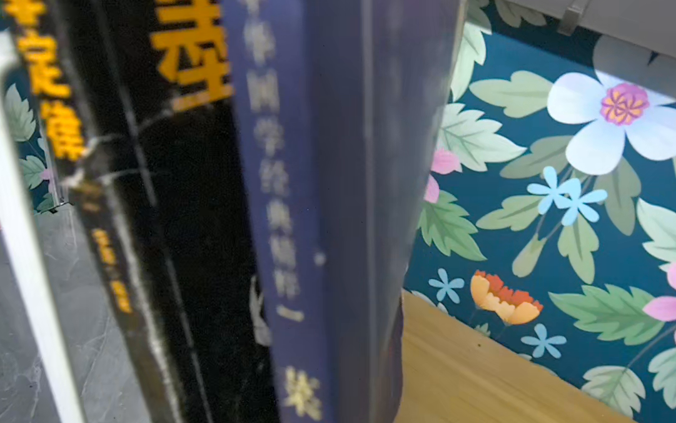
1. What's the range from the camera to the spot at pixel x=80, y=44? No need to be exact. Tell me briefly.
Roughly 63 millimeters.
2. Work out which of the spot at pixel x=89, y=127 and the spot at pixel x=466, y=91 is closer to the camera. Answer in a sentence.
That's the spot at pixel x=89, y=127.
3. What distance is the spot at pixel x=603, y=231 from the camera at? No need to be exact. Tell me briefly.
Estimated at 325 millimeters.
